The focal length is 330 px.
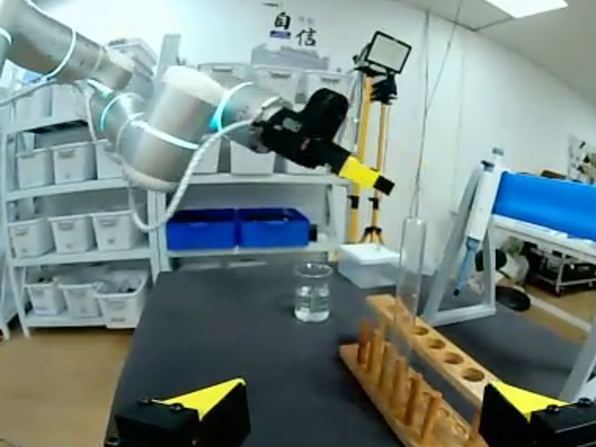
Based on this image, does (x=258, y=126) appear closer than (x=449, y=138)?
Yes

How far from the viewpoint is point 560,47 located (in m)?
2.26

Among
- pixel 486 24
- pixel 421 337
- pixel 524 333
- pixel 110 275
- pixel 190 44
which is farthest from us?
pixel 486 24

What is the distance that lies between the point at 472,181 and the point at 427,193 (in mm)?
2459

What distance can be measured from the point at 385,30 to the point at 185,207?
2151 millimetres

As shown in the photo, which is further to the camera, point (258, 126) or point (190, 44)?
point (190, 44)

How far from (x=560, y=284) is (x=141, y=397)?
348.6 cm

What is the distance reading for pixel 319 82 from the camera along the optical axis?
190.3cm

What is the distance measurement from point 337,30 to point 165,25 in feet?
4.47

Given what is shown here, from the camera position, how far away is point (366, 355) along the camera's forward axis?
0.37m

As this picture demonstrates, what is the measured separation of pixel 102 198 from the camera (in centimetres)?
211.2

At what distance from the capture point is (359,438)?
267 millimetres

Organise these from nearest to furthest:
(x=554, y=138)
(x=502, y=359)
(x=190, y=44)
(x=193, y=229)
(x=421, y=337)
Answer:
(x=421, y=337) → (x=502, y=359) → (x=193, y=229) → (x=190, y=44) → (x=554, y=138)

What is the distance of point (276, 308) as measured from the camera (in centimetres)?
58.6

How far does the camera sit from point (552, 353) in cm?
37.0

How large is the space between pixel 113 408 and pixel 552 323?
281.8 centimetres

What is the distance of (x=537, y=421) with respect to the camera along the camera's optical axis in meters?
0.05

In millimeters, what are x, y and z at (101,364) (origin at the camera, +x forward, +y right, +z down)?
(1488, -1144, 708)

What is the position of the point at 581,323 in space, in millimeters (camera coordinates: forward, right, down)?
(1576, 1922, 644)

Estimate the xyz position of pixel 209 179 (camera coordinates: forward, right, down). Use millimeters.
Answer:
(1821, -504, -253)

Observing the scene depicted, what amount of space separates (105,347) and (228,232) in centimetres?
103.9

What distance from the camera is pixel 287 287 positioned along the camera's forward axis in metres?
0.69

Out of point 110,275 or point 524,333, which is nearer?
point 524,333
